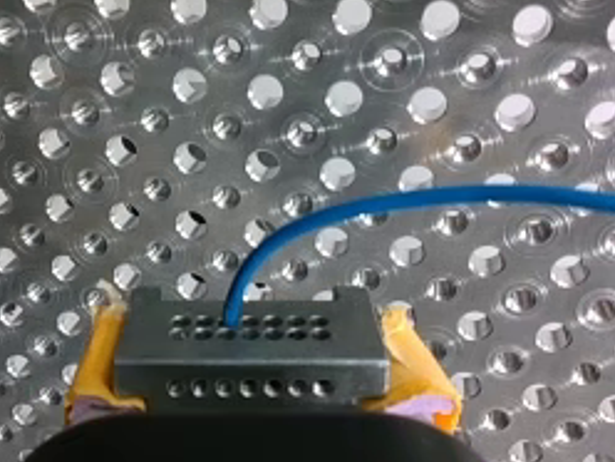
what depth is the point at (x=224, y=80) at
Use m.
0.190
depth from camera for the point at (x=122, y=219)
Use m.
0.213
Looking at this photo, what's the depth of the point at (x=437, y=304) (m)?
0.208
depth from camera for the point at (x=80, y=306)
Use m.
0.227
